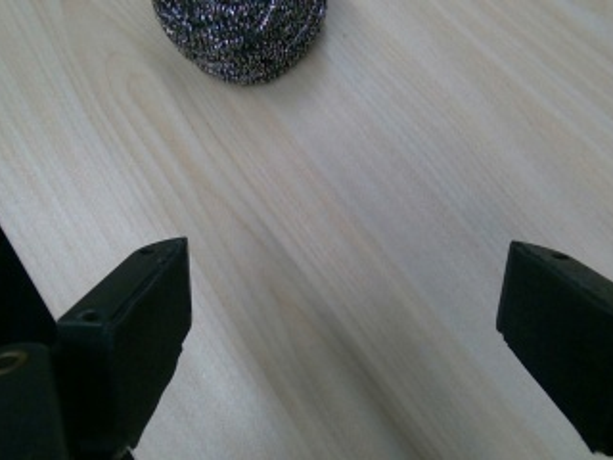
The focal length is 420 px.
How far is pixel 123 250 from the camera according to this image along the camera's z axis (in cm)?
14.9

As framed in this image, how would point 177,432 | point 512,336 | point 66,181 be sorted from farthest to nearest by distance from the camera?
point 66,181 > point 177,432 > point 512,336

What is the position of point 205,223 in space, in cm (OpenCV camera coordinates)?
(-3.6, -0.2, 15.0)

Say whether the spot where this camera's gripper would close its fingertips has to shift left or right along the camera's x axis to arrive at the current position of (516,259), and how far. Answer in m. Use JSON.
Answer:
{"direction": "right", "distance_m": 0.038}

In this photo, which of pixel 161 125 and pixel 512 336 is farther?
pixel 161 125

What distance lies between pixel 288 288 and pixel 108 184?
78 mm

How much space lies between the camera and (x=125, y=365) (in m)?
0.067

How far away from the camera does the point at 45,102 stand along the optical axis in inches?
6.40

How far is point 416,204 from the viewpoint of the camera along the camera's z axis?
15.0 cm

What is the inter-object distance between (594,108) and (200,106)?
15.0cm

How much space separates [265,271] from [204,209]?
0.032 m

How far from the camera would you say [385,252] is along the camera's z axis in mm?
146

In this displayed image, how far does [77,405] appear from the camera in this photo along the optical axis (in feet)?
0.211

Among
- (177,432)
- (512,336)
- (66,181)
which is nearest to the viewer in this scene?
(512,336)

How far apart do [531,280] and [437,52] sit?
11.1cm

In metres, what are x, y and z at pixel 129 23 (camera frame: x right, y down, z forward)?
(-0.073, -0.085, 0.170)

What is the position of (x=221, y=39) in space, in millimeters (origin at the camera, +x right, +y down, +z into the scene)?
(-27, -61, 134)

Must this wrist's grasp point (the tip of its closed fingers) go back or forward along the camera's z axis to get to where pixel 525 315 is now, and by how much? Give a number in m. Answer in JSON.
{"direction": "back", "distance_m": 0.025}

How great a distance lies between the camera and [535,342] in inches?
3.35

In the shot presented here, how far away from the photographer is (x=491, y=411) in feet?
0.442

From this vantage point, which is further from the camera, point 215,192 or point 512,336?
point 215,192

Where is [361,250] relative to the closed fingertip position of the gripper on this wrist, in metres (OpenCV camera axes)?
(0.011, 0.001, 0.034)

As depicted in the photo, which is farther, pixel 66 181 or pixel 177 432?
pixel 66 181

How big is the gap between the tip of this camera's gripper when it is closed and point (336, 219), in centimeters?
3.8

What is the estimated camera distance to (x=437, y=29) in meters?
0.165

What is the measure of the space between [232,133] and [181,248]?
0.256 feet

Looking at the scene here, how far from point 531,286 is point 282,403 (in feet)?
0.286
